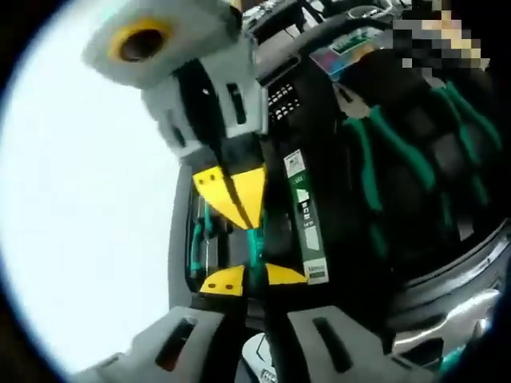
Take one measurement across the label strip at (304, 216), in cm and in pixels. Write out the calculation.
Physical size ≈ 1.5 cm
Endpoints: (295, 218), (317, 215)
Apparent size = √((317 − 295)² + (218 − 215)²) = 22 px
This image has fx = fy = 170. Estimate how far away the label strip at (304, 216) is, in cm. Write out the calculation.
Distance from the camera = focal length × physical size ÷ apparent size = 170 × 1.5 ÷ 22 = 11.6 cm
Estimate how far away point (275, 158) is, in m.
0.150
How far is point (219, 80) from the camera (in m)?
0.083
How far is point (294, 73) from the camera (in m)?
0.172
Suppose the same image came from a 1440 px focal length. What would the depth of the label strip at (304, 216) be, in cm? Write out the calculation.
Distance from the camera = focal length × physical size ÷ apparent size = 1440 × 1.5 ÷ 22 = 98.2 cm
